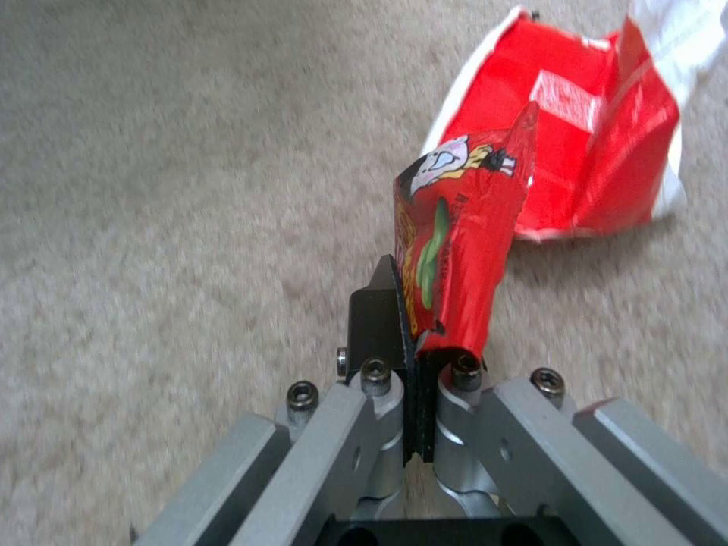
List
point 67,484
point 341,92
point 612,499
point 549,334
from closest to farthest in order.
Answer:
point 612,499 < point 67,484 < point 549,334 < point 341,92

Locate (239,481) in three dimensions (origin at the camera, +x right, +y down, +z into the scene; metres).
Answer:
(-0.023, 0.029, 0.067)

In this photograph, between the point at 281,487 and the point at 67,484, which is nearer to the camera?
the point at 281,487

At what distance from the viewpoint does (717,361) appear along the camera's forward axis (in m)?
0.14

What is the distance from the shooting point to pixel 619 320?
0.14 m

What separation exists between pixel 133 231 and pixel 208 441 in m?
0.08

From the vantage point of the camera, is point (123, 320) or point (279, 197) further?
point (279, 197)

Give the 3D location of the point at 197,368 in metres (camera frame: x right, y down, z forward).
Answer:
(-0.056, 0.024, 0.124)

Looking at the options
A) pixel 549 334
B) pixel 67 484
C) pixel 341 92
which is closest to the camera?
pixel 67 484

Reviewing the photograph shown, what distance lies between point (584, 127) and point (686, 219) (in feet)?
0.20

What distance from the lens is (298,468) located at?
0.07 m

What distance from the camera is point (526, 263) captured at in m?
0.15

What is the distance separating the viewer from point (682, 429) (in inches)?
4.80

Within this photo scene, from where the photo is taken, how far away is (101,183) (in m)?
0.16

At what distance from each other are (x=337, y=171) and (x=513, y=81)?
0.09 metres

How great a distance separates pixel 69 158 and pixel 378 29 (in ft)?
0.59

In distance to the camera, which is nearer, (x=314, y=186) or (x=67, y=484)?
(x=67, y=484)

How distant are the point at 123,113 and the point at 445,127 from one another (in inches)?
6.23

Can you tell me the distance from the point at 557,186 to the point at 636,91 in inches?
1.34

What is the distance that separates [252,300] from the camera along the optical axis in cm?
13.8

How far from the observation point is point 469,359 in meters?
0.10

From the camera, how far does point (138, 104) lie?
7.35 inches

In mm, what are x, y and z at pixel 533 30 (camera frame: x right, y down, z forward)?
(96, -103, 206)
